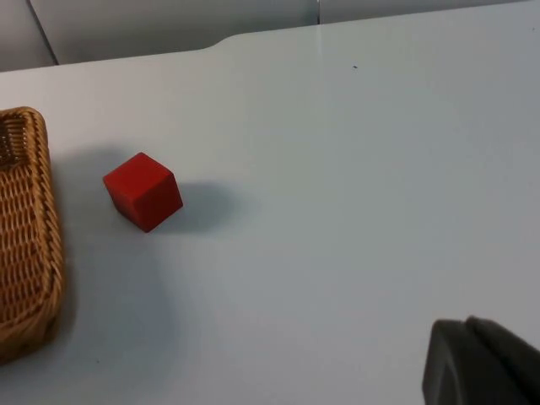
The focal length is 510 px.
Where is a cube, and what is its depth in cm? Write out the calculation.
Location: (143, 191)
Edge pixels: (124, 162), (165, 220)
Size in the image = sqrt((165 - 124)**2 + (220 - 162)**2) = 71 px
Actual size ~ 7.0 cm
Distance = focal length * actual size / size in the image = 510 * 7.0 / 71 = 50.3 cm
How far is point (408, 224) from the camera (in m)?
0.50
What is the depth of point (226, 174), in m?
0.56
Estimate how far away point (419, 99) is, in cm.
62.0
